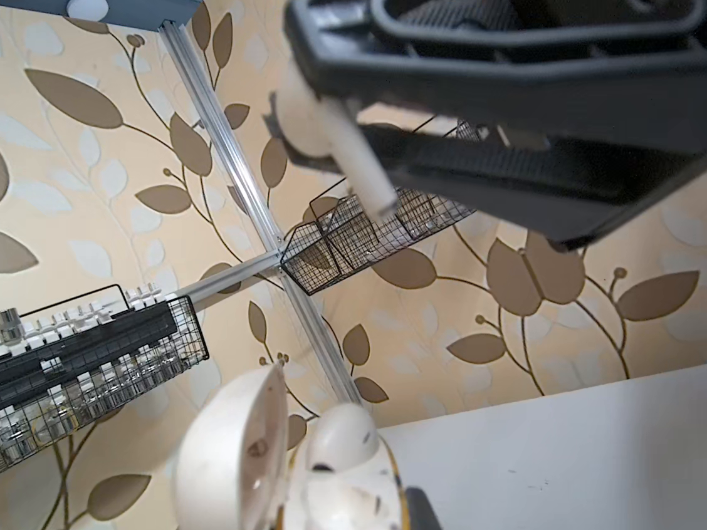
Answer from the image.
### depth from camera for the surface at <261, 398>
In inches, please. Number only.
3.3

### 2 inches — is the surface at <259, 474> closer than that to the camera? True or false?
false

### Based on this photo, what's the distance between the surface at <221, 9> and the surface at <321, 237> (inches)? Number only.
19.7

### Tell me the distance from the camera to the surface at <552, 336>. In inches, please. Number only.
28.3

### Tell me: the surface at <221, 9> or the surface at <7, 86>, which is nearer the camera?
surface at <7, 86>

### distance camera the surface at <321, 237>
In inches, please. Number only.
33.4

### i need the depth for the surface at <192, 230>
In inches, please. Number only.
32.3

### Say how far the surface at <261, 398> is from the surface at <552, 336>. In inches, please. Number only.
28.9

